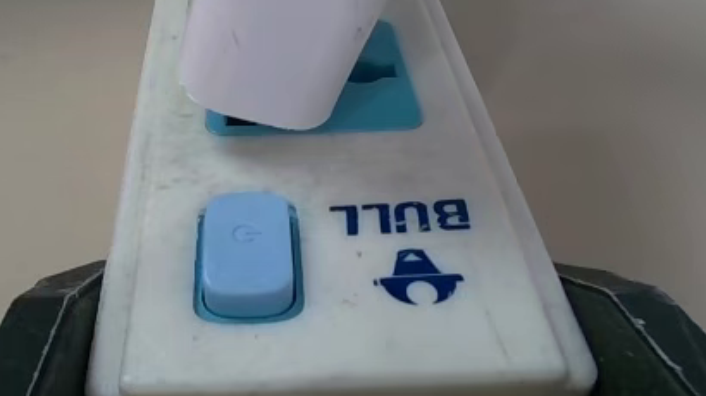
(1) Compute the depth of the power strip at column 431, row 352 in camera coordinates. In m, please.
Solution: About 0.072 m
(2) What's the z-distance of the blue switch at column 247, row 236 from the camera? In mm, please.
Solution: About 80 mm
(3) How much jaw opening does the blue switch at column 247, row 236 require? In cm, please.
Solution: About 1.1 cm
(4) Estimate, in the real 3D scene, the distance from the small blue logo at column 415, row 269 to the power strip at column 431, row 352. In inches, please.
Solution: About 0.4 in
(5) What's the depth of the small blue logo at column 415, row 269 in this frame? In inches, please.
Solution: About 3.2 in
